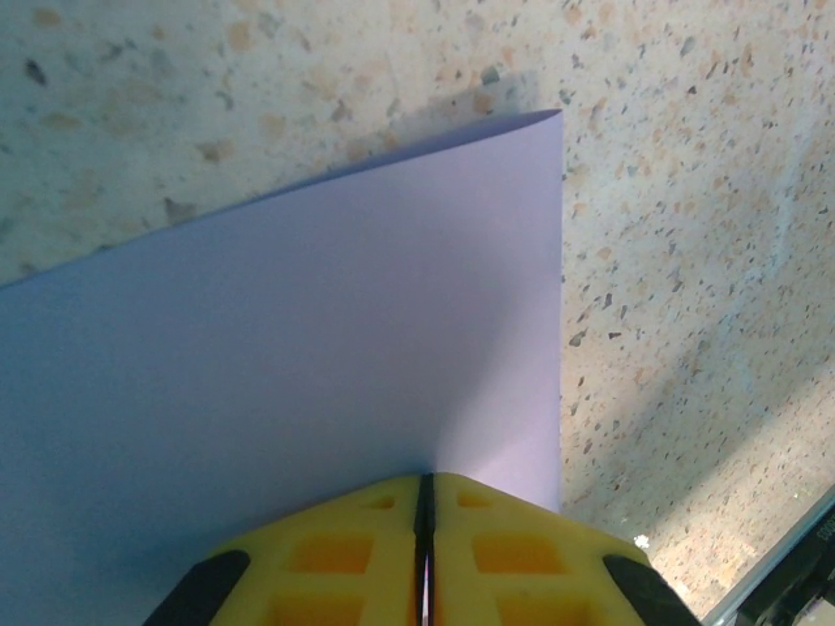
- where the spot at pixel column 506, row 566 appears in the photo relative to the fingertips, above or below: Below.
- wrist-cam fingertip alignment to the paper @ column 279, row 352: Left by 19mm and up by 39mm.
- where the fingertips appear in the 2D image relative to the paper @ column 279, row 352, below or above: Below.
